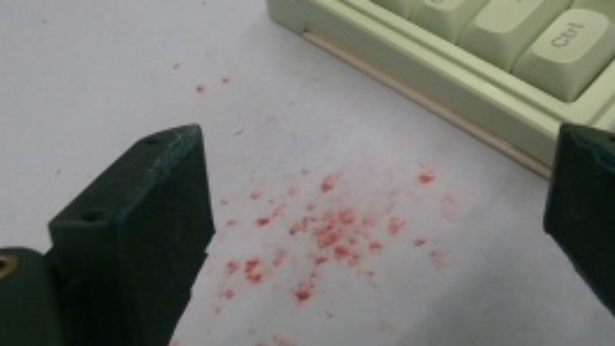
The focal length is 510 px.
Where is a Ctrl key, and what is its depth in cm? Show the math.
Position in the image: (579, 42)
Opposite edges: (540, 87), (601, 17)
Size in pixels = √((601 − 540)² + (87 − 17)²) = 93 px
Real size ≈ 2.2 cm
Distance from the camera = focal length × real size ÷ size in pixels = 510 × 2.2 ÷ 93 = 12.1 cm
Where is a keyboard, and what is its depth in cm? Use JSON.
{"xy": [539, 19], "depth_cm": 13.2}
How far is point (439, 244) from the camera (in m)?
0.141
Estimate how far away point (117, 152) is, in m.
0.208
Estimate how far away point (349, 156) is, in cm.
16.7
